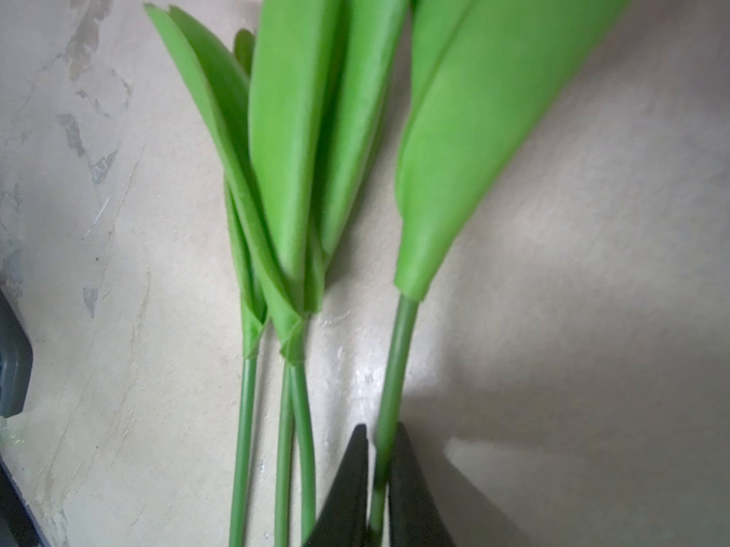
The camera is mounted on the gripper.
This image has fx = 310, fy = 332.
Which one is closer up, the point at [677, 313] or the point at [105, 129]?

the point at [677, 313]

From this vantage point, how far off is the point at [246, 224] in cm?

8.4 cm

In terms of distance to the camera, which is greater: the point at [681, 333] or the point at [15, 50]?

the point at [15, 50]

Give me the range from the camera to the point at [650, 74]. Measure in cm.

6.8 cm

Say the depth of the point at [38, 268]. Measure in cm.

22.3 cm

What's the distance between the point at [38, 268] and the point at [677, 313] in cm?

33.6 cm

